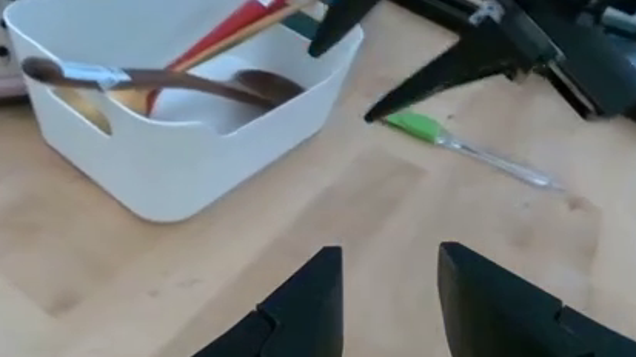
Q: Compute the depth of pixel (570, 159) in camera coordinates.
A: 45.5 cm
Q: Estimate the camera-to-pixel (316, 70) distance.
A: 40.2 cm
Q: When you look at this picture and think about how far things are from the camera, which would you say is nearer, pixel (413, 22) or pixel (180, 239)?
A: Pixel (180, 239)
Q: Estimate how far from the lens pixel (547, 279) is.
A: 33.2 cm
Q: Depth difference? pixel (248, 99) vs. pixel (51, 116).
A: 5.9 cm
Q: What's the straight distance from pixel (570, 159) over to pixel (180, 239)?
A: 35.9 cm
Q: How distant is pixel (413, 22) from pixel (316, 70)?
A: 25.5 cm
